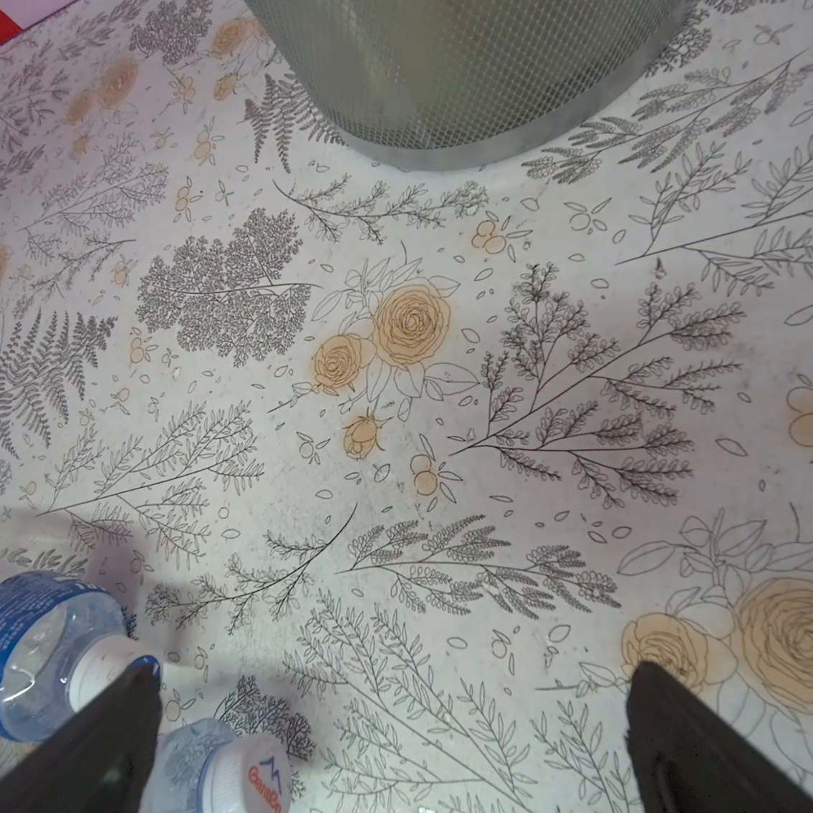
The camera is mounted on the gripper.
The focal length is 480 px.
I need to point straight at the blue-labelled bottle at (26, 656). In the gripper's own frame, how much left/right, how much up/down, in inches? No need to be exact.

6 to the left, 3 down

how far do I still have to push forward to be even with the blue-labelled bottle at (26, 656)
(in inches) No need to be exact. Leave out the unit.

3

